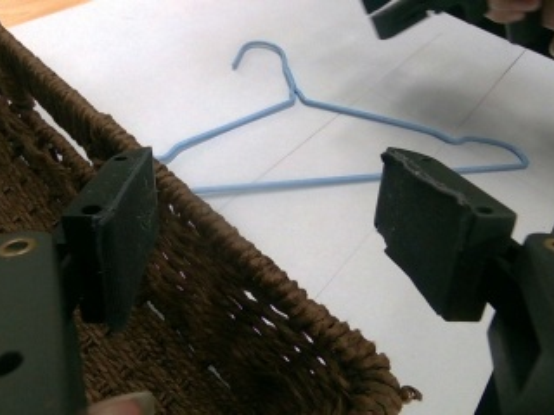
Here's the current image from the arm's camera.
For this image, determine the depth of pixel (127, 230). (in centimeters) About 8.3 cm.
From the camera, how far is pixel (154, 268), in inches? Estimated at 7.0 in.
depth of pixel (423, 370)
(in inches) I'd estimate 9.2 in.
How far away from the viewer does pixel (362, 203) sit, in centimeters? Looks like 30.4 cm.
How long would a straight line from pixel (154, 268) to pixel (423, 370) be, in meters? It's about 0.172 m.
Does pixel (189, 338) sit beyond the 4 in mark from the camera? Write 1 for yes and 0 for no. 1
